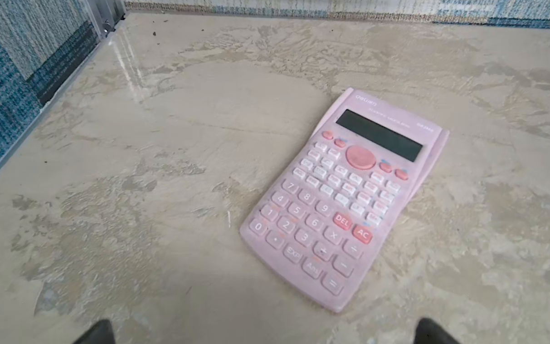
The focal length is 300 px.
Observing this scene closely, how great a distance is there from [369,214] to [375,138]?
2.37 inches

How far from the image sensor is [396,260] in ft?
0.606

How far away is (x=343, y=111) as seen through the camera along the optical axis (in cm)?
24.0

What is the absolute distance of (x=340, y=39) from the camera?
33.5 cm

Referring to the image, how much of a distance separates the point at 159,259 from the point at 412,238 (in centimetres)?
15.5

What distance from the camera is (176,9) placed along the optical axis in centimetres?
38.8

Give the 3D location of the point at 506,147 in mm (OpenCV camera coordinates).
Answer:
(178, -18, 239)

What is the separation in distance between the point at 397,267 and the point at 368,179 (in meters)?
0.053

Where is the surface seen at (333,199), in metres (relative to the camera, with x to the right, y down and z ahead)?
(0.037, 0.016, 0.197)

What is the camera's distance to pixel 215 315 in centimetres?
16.5

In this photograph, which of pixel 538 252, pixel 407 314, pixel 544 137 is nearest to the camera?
pixel 407 314

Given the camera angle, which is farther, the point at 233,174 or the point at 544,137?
the point at 544,137

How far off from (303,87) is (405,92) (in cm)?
9.3

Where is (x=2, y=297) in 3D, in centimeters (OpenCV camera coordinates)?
(-15.4, 6.7, 17.1)

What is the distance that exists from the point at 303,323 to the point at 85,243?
14.0 cm

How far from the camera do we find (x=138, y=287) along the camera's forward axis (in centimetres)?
17.4

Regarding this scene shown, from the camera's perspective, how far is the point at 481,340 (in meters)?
0.161

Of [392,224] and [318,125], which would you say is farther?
[318,125]

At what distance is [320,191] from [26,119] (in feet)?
1.065

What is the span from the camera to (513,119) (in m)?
0.258

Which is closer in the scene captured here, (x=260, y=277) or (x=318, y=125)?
(x=260, y=277)

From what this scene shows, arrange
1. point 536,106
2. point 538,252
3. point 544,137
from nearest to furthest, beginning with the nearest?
point 538,252 → point 544,137 → point 536,106

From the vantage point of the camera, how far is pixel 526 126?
0.254m
